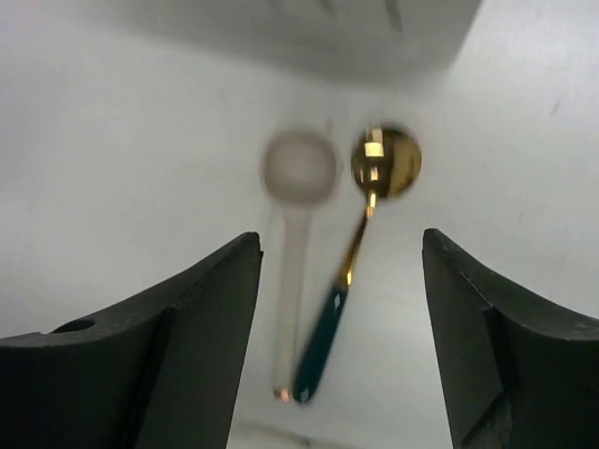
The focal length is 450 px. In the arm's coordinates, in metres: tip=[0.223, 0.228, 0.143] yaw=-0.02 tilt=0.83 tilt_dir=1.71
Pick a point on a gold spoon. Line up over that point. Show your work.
Gold spoon: pixel (385, 154)
Spot straight below the gripper: (382, 202)
Offset right in the picture ≈ 0.002 m
Offset up in the picture ≈ 0.029 m
Picture right, in the arm's axes = (cos(yaw), sin(yaw)) = (cos(-0.02), sin(-0.02)) = (1.000, -0.020)
Picture up, in the arm's axes = (-sin(yaw), cos(yaw)) = (0.020, 1.000)
Move = offset right * picture right + offset up * picture up = 0.002 * (1.000, -0.020) + 0.029 * (0.020, 1.000) = (0.003, 0.029) m
Goal = tip + move = (0.223, 0.228) + (0.003, 0.029) = (0.226, 0.257) m
Length of the move = sqrt(0.003^2 + 0.029^2) = 0.029 m
Lined up to begin with (within 0.02 m)? 0.029 >= 0.02, so no
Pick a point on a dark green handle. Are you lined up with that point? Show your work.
Dark green handle: pixel (313, 362)
Spot straight below the gripper: (382, 202)
Offset right in the picture ≈ -0.047 m
Offset up in the picture ≈ -0.105 m
Picture right, in the arm's axes = (cos(yaw), sin(yaw)) = (cos(-0.02), sin(-0.02)) = (1.000, -0.020)
Picture up, in the arm's axes = (-sin(yaw), cos(yaw)) = (0.020, 1.000)
Move = offset right * picture right + offset up * picture up = -0.047 * (1.000, -0.020) + (-0.105) * (0.020, 1.000) = (-0.049, -0.104) m
Goal = tip + move = (0.223, 0.228) + (-0.049, -0.104) = (0.174, 0.124) m
Length of the move = sqrt((-0.049)^2 + (-0.104)^2) = 0.115 m
Lined up (within 0.02 m)? 0.115 >= 0.02, so no
